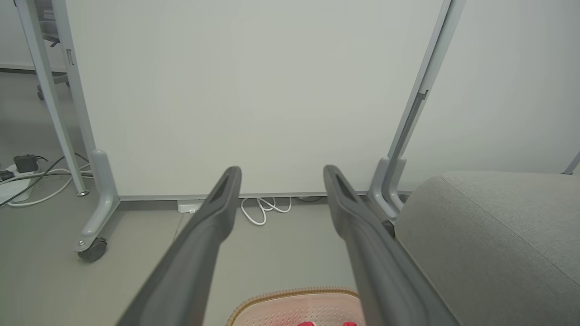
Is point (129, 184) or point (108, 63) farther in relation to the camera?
point (129, 184)

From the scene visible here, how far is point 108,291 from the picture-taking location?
0.523m

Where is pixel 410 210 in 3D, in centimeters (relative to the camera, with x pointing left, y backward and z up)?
(-34.1, -62.4, -15.5)

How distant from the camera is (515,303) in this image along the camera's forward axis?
352 millimetres

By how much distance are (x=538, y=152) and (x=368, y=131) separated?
37.40 inches

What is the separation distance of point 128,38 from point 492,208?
0.911 meters

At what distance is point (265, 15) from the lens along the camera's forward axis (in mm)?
559

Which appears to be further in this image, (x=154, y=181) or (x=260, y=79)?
(x=154, y=181)

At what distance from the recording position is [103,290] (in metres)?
0.525

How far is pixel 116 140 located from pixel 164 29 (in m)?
0.342

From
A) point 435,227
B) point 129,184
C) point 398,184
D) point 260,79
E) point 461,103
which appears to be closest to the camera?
point 435,227

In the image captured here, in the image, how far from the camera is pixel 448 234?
0.493 m

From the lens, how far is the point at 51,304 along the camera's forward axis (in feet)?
1.550

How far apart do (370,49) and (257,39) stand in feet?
1.102

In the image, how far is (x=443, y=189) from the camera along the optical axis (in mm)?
546

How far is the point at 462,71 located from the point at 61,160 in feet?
5.384

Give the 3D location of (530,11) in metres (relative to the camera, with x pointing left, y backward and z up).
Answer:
(-0.792, -0.673, 0.478)

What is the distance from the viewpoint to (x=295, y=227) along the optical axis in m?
0.808

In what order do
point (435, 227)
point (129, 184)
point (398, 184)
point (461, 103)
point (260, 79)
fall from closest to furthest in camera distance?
point (435, 227) < point (260, 79) < point (129, 184) < point (461, 103) < point (398, 184)

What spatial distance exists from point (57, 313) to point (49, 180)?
2.108 feet

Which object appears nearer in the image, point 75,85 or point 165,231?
point 75,85

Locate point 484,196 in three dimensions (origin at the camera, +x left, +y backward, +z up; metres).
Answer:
(-0.430, -0.479, -0.091)

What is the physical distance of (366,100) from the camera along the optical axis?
0.732m
